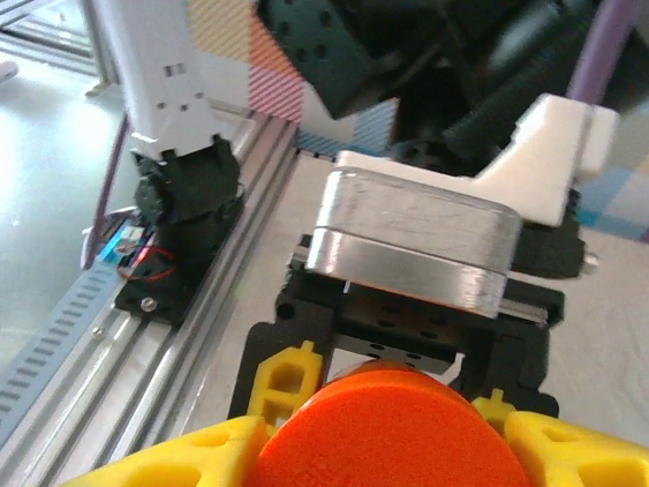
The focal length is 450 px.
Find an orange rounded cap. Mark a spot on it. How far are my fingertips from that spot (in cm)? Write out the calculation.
Where the fingertips would meet: pixel (370, 443), depth ~ 9.3 cm
Orange rounded cap: pixel (387, 461), depth ~ 7.4 cm
Ahead = object depth - fingertip depth = 7.4 - 9.3 = -1.9 cm
Right of the fingertips ~ 0.3 cm
Down from the fingertips ~ -0.4 cm
Straight-line distance = sqrt(ahead**2 + right**2 + down**2) = sqrt((-1.9)**2 + 0.3**2 + (-0.4)**2) = 2.0 cm
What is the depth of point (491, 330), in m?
0.15
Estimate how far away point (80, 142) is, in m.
0.59
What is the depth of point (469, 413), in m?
0.08
